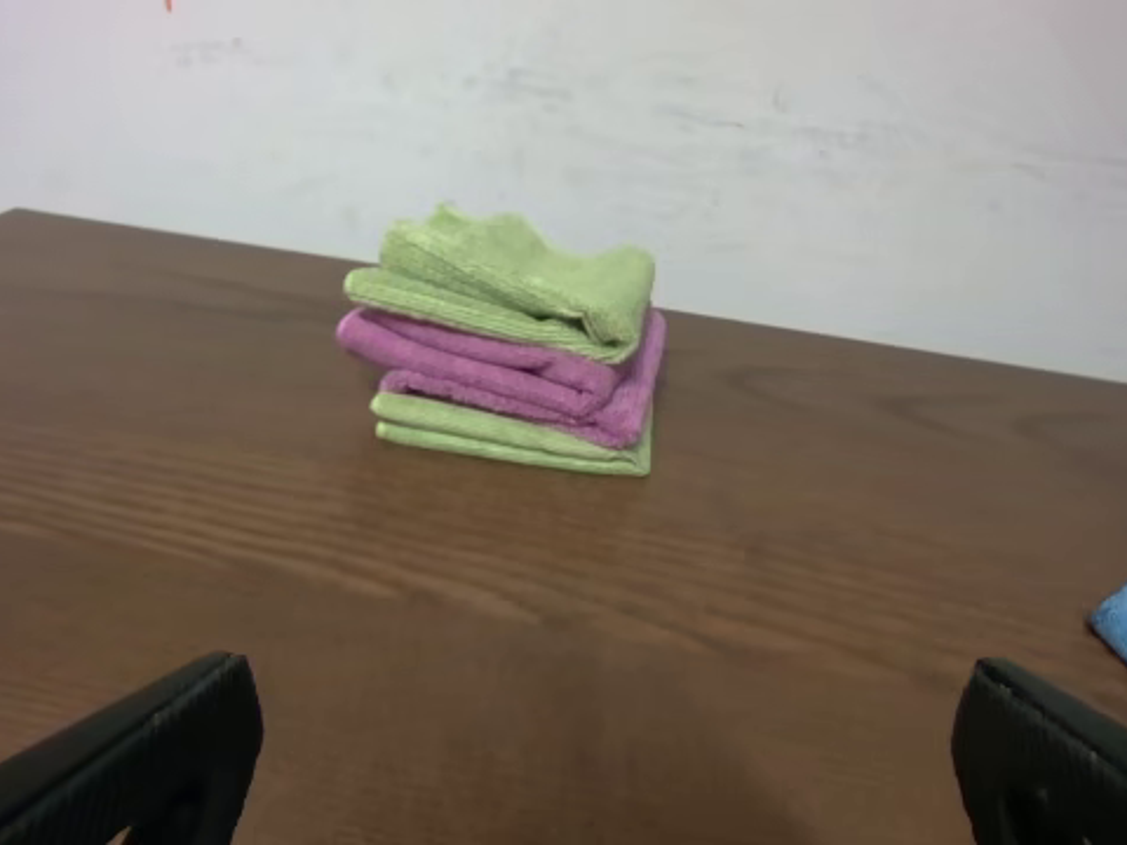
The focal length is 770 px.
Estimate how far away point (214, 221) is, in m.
0.679
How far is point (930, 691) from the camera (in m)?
0.319
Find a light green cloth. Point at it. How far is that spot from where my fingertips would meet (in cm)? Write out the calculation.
Where the fingertips would meet: at (592, 693), depth: about 9.5 cm
Light green cloth: at (470, 273), depth: about 38.8 cm
Forward = object depth - fingertip depth = 38.8 - 9.5 = 29.3 cm
Right of the fingertips: about -6.5 cm
Down from the fingertips: about -11.0 cm
Total distance = sqrt(forward^2 + right^2 + down^2) = sqrt(29.3^2 + (-6.5)^2 + (-11.0)^2) = 32.0 cm
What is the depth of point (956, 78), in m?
0.554
